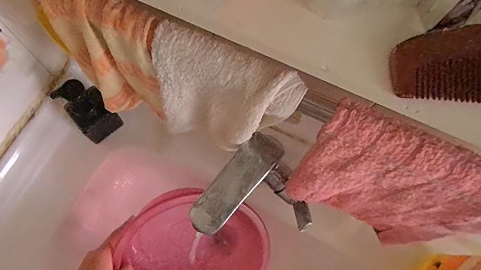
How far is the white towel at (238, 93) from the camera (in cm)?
32.1
